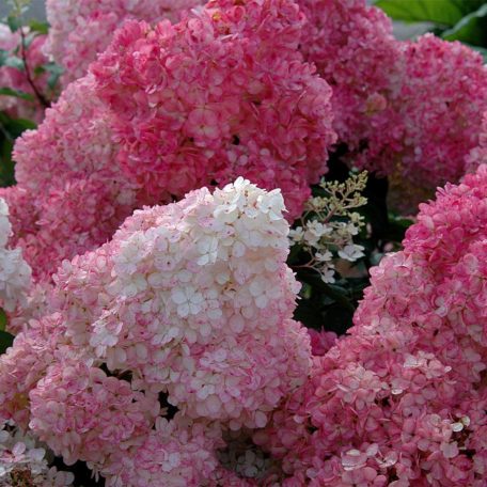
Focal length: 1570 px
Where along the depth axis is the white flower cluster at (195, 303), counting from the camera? Close to 1.06 meters.
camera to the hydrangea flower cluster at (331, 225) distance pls 1.28 meters or so.
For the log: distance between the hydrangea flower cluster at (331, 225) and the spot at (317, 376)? About 0.19 meters apart.
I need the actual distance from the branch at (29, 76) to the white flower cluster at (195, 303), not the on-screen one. They're about 0.72 meters apart.
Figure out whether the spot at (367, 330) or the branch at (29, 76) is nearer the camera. The spot at (367, 330).
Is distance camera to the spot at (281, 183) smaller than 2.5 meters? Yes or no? Yes.
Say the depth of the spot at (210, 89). Estimated at 1.21 meters.
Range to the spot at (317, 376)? It's about 1.13 meters away.
